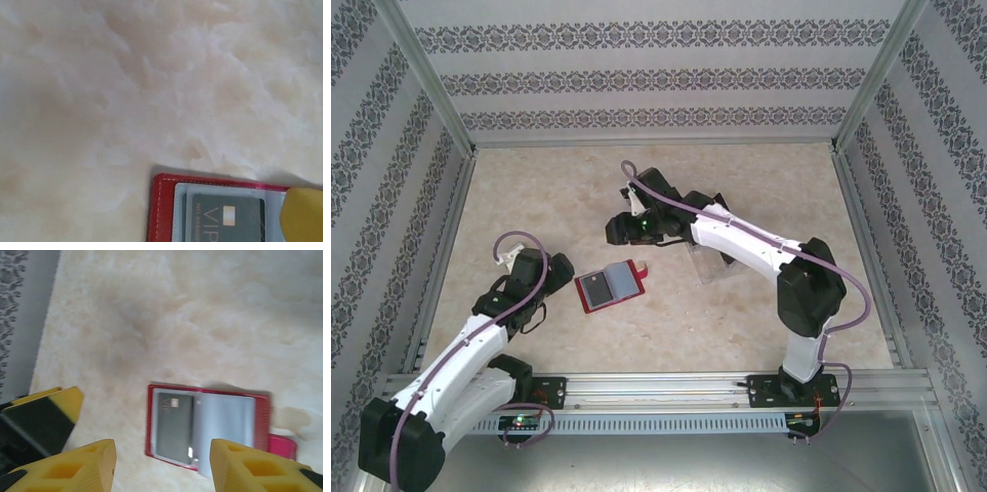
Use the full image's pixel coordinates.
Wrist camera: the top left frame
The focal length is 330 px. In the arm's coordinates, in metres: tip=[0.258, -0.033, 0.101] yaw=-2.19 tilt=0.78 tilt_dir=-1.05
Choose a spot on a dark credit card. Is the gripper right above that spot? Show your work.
Dark credit card: at (223, 237)
Spot straight below the gripper: (51, 183)
Error right in the image ≈ 0.102 m
Error up in the image ≈ -0.033 m
Image right, in the arm's axes = (cos(yaw), sin(yaw)) = (cos(-2.19), sin(-2.19)) = (-0.580, -0.814)
Image up, in the arm's axes = (-sin(yaw), cos(yaw)) = (0.814, -0.580)
Move = error right · image right + error up · image up = 0.102 · (-0.580, -0.814) + (-0.033) · (0.814, -0.580) = (-0.086, -0.064) m
Target = tip + move = (0.258, -0.033) + (-0.086, -0.064) = (0.172, -0.097) m
Length of the move = √((-0.086)² + (-0.064)²) = 0.107 m
Lined up (within 0.02 m)? 0.107 ≥ 0.02, so no
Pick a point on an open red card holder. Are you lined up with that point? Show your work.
Open red card holder: at (163, 226)
Spot straight below the gripper: (51, 183)
Error right in the image ≈ 0.065 m
Error up in the image ≈ -0.025 m
Image right, in the arm's axes = (cos(yaw), sin(yaw)) = (cos(-2.19), sin(-2.19)) = (-0.580, -0.814)
Image up, in the arm's axes = (-sin(yaw), cos(yaw)) = (0.814, -0.580)
Move = error right · image right + error up · image up = 0.065 · (-0.580, -0.814) + (-0.025) · (0.814, -0.580) = (-0.058, -0.038) m
Target = tip + move = (0.258, -0.033) + (-0.058, -0.038) = (0.200, -0.071) m
Length of the move = √((-0.058)² + (-0.038)²) = 0.069 m
Lined up (within 0.02 m)? 0.069 ≥ 0.02, so no
